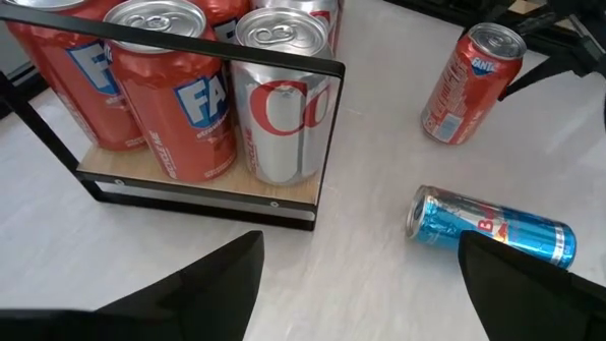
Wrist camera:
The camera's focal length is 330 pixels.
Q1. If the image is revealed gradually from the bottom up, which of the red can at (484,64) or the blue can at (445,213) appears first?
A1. The blue can.

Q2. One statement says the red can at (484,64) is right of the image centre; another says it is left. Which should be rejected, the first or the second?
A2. The second.

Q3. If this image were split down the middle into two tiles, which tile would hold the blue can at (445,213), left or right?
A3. Right.

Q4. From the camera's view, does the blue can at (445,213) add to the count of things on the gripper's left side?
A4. No.

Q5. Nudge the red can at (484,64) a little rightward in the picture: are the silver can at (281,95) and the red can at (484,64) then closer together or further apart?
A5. Further apart.

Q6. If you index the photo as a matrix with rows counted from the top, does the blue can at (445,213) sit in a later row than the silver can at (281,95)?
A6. Yes.

